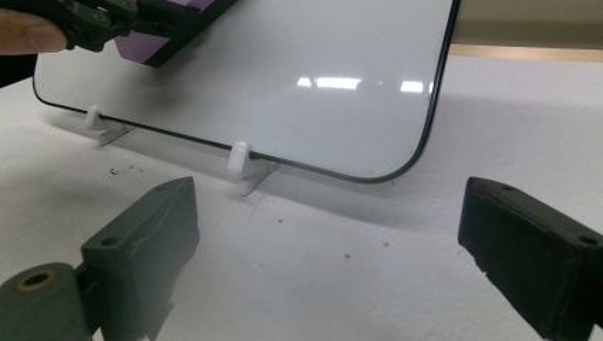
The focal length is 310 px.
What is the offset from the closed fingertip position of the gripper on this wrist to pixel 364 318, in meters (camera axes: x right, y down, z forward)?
(0.020, 0.060, 0.025)

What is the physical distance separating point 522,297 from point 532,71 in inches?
12.05

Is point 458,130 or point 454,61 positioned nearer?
point 458,130

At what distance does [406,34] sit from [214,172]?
6.17 inches

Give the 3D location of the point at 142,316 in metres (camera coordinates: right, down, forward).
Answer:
(-0.034, 0.031, 0.066)

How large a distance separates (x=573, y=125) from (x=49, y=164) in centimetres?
42.6

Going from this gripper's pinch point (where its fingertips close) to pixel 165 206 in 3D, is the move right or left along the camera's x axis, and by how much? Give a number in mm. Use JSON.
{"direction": "left", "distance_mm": 43}

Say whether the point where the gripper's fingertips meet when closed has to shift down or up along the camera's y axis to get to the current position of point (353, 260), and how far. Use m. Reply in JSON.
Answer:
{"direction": "down", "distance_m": 0.041}

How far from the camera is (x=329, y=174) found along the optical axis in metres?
0.17

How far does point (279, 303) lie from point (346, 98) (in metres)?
0.11

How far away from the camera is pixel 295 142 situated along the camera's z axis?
0.605 ft

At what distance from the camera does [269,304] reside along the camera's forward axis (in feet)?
0.48

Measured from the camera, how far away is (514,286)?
77mm

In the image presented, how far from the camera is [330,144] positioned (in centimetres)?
17.4

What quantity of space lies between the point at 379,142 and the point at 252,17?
120 mm

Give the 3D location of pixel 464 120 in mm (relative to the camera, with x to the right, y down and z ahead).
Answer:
(132, -40, 248)

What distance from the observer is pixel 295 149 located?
0.604 ft

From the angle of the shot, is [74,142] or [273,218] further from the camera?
[74,142]

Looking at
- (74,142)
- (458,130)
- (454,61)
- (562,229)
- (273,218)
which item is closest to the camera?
(562,229)

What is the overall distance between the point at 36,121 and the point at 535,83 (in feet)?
1.69

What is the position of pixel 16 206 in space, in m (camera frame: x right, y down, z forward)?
(-0.210, 0.027, 0.227)

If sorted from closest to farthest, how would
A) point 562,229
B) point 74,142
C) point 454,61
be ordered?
point 562,229 → point 74,142 → point 454,61

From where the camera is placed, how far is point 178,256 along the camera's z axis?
0.08m

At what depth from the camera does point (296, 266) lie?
6.35 inches

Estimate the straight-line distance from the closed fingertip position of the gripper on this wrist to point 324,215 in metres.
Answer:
0.08

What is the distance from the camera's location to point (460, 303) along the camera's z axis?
13.7cm

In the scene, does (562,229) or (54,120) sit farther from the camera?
(54,120)
